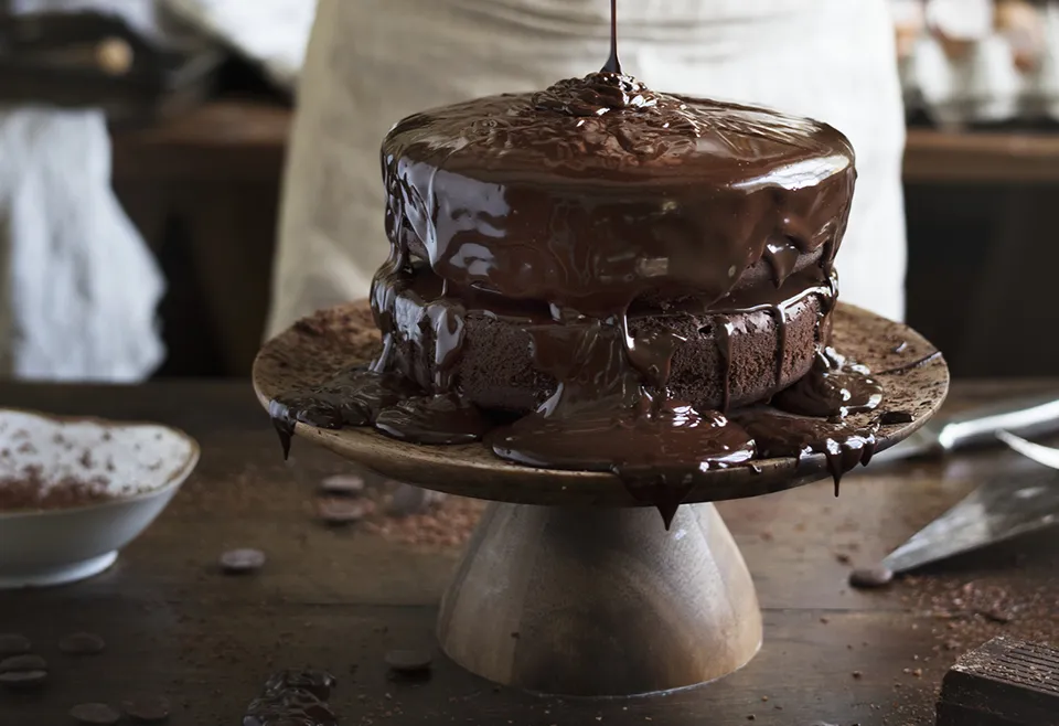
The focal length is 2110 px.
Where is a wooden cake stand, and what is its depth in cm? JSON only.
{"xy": [590, 533], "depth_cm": 92.1}
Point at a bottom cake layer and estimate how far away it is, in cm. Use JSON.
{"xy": [693, 374], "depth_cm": 88.0}
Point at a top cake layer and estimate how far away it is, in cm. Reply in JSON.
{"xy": [614, 195], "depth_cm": 84.4}
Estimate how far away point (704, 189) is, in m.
0.850
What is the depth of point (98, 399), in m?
1.231
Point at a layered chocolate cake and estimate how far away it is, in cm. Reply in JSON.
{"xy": [608, 286], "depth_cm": 85.5}
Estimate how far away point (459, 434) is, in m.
0.868
